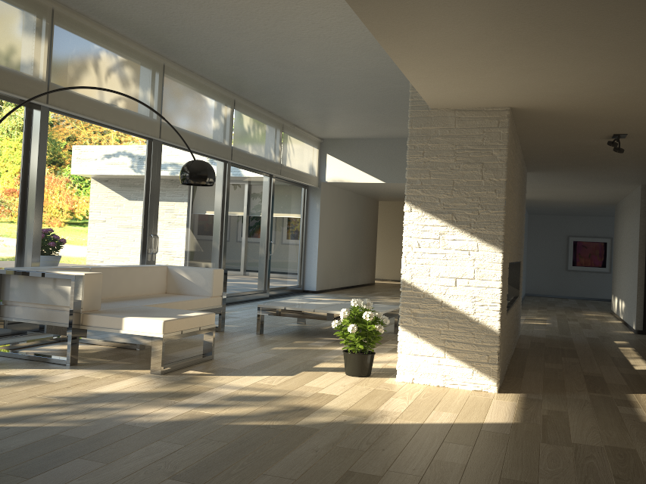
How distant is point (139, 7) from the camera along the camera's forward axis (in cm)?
608

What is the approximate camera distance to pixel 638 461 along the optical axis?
323 cm

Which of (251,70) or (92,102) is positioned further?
(251,70)

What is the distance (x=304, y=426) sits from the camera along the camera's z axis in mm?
3496

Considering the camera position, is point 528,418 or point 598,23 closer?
point 598,23

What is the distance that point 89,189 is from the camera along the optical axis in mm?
6710

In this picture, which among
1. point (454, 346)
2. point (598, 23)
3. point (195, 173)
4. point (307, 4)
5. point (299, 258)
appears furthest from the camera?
point (299, 258)

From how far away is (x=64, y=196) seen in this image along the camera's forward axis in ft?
20.9

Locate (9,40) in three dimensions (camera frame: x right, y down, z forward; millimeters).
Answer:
(-2631, -1693, 5514)

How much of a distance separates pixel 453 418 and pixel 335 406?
26.6 inches

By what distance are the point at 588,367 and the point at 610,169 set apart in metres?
2.65

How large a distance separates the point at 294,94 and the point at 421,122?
4.86 metres

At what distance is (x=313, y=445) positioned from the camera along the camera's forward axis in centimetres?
316

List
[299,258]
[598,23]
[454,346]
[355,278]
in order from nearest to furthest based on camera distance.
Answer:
[598,23], [454,346], [299,258], [355,278]

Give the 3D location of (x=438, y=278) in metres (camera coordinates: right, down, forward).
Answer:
(0.81, 0.26, 4.75)

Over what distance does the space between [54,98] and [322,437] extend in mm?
4340

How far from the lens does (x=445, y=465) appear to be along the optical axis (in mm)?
2992

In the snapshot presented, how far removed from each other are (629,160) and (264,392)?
4682 mm

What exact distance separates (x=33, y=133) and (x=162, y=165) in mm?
2120

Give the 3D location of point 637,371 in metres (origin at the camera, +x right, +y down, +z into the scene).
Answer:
(2.69, 1.11, 5.87)

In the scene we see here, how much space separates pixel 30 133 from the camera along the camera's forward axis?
597 centimetres

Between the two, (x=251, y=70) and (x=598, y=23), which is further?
(x=251, y=70)

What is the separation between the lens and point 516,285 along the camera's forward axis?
768 cm
